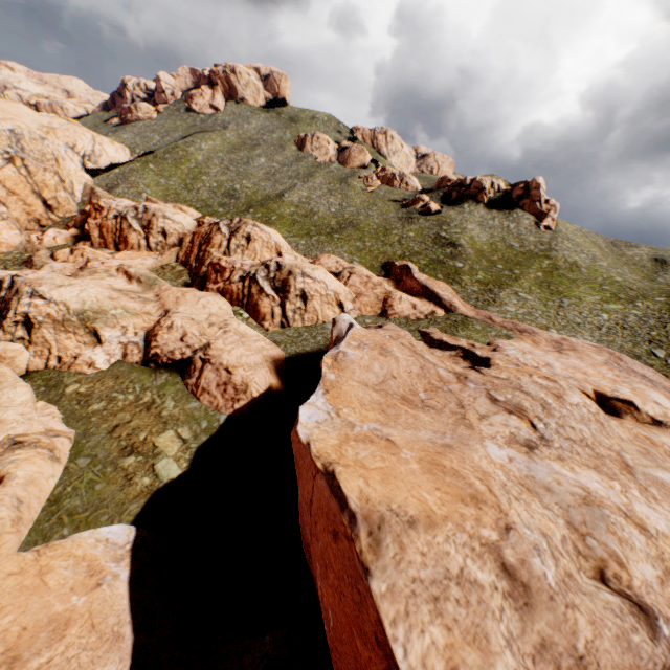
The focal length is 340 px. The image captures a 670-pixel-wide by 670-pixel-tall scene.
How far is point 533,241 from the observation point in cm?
6247

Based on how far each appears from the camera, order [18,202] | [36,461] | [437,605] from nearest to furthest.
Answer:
1. [437,605]
2. [36,461]
3. [18,202]

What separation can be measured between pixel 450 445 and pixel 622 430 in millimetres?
14901

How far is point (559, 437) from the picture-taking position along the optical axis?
63.3 feet

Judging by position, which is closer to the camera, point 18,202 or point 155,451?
point 155,451

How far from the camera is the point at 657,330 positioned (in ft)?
130

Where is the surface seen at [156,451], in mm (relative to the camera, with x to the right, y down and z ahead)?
(-12887, 8428, 24188)

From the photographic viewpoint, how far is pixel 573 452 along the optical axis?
1877 centimetres

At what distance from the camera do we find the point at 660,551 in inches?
556

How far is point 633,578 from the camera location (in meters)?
12.7

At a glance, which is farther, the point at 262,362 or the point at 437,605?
the point at 262,362

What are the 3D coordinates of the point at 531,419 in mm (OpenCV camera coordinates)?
(11801, 5067, 20141)

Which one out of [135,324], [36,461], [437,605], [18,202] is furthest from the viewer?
[18,202]

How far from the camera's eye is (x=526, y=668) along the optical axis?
9516 millimetres

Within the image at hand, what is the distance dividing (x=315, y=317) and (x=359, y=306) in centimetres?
612

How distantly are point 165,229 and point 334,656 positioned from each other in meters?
58.7

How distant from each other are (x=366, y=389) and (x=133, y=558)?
1547 centimetres

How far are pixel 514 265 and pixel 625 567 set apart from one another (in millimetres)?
50008

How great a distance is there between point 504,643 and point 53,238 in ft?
238

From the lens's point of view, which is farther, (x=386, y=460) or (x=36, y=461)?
(x=36, y=461)

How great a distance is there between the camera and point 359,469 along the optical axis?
45.1 ft

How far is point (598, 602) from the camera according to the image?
1146cm

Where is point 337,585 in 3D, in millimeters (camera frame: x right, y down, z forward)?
(86, 8239, 11008)
